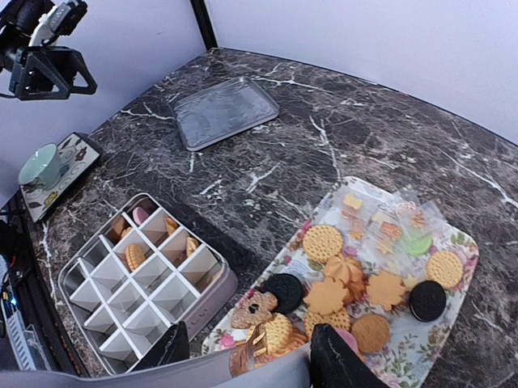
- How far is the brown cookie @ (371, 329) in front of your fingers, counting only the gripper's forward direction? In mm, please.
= 98
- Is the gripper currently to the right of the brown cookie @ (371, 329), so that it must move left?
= no
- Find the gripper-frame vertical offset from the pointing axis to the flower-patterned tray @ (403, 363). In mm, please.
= down by 163
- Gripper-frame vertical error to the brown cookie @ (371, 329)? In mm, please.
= down by 141
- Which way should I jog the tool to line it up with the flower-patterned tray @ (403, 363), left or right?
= right
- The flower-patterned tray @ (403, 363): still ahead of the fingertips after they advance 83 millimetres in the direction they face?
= no
